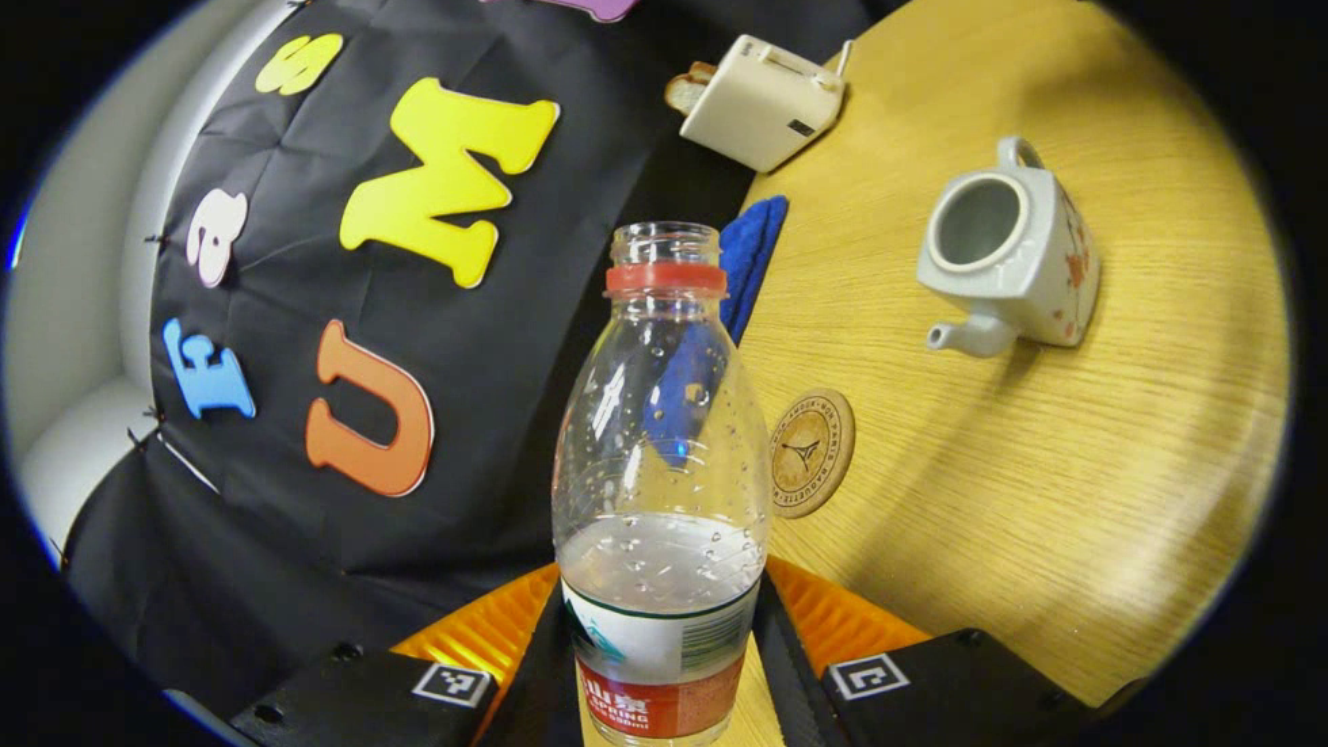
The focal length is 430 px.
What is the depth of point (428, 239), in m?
0.509
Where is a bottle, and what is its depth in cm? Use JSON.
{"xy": [663, 438], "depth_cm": 9.5}
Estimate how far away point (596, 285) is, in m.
0.550
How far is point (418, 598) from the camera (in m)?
0.584
